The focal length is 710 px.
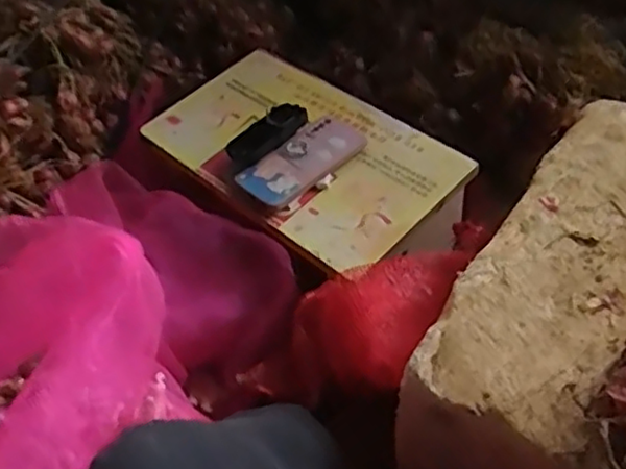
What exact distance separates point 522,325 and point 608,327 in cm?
6.6

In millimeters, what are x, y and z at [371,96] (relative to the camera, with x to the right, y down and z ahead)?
(90, -211, 1086)

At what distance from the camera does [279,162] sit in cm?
86.7

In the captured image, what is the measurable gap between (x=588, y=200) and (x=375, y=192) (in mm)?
268

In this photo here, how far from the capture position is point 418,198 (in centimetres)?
84.0

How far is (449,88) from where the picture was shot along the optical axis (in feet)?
3.505

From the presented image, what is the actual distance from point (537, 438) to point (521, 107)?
0.641 meters

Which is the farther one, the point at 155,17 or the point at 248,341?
the point at 155,17

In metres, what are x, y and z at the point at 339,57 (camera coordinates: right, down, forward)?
(0.044, -0.290, 1.168)

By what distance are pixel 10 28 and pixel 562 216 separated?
0.809 m

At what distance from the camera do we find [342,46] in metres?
1.190

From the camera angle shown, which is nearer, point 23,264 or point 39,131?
point 23,264

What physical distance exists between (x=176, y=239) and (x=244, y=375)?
0.593 feet

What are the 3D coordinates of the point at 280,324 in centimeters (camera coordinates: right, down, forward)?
(-3.7, 10.0, 78.9)

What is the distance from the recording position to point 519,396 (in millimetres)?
542

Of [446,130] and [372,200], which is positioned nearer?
[372,200]

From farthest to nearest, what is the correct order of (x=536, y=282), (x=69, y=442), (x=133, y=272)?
(x=536, y=282) → (x=69, y=442) → (x=133, y=272)

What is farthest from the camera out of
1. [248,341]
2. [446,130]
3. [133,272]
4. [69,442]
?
[446,130]

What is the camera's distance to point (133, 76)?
1061 mm

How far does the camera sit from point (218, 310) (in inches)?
31.40

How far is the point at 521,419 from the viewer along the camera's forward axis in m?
0.530

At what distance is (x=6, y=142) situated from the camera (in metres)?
0.928

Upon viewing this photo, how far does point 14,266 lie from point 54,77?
58.0cm
